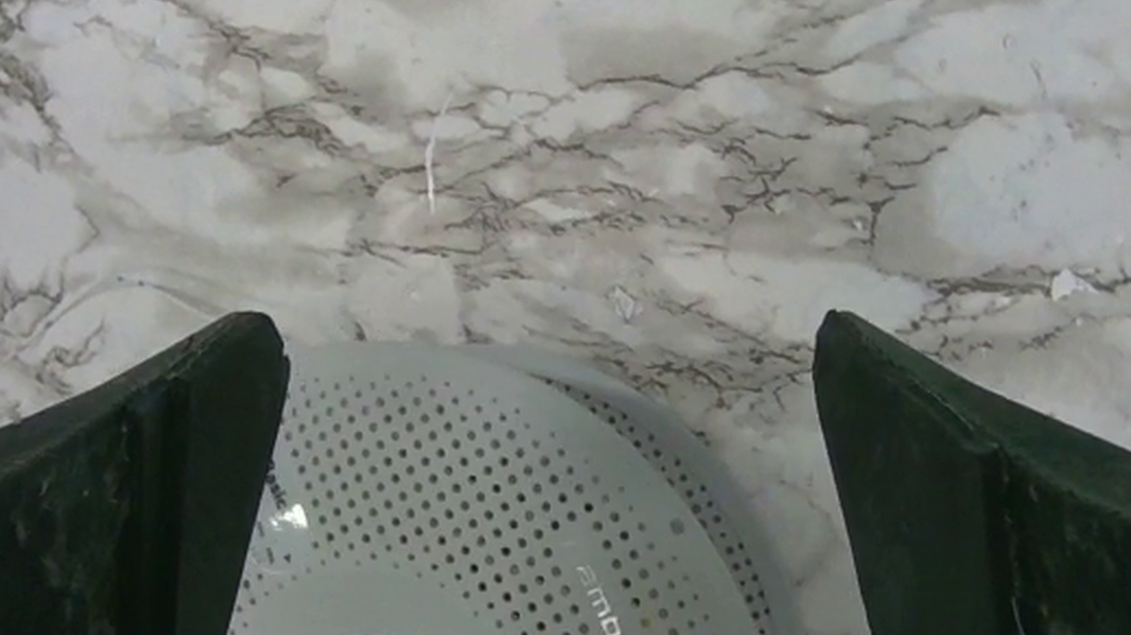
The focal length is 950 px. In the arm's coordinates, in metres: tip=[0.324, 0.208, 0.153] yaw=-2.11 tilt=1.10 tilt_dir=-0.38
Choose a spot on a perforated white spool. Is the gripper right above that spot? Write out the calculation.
Perforated white spool: pixel (479, 535)
Where the gripper would land: (707, 366)
Offset right in the image ≈ -0.044 m
Offset up in the image ≈ -0.041 m
Image right, in the arm's axes = (cos(yaw), sin(yaw)) = (cos(-2.11), sin(-2.11)) = (-0.513, -0.858)
Image up, in the arm's axes = (-sin(yaw), cos(yaw)) = (0.858, -0.513)
Move = offset right × image right + offset up × image up = -0.044 × (-0.513, -0.858) + (-0.041) × (0.858, -0.513) = (-0.013, 0.059) m
New position = tip + move = (0.324, 0.208) + (-0.013, 0.059) = (0.311, 0.267) m
Length of the move = √((-0.013)² + 0.059²) = 0.060 m
Lined up (within 0.02 m)? 0.060 ≥ 0.02, so no
